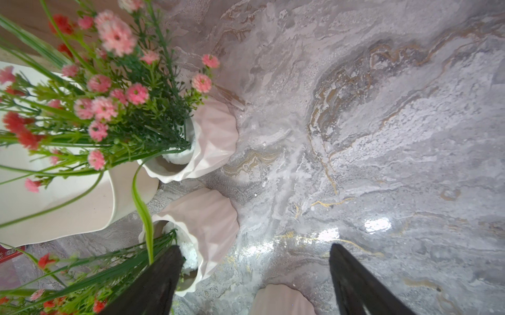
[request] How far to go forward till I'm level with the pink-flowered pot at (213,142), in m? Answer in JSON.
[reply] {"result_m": 0.099}
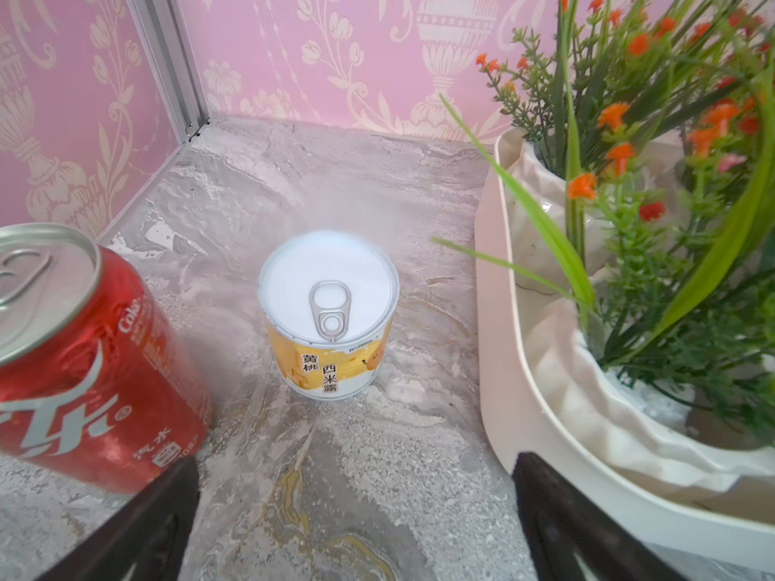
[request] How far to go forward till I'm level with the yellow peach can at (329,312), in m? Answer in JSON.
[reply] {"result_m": 0.079}
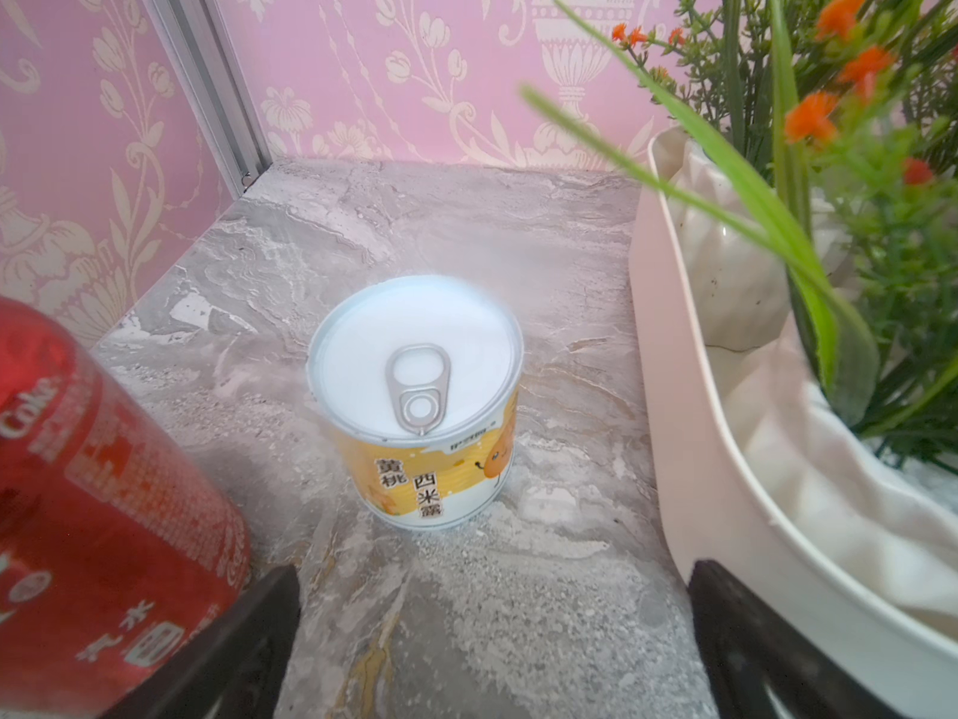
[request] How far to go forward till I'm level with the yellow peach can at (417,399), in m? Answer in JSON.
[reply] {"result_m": 0.047}
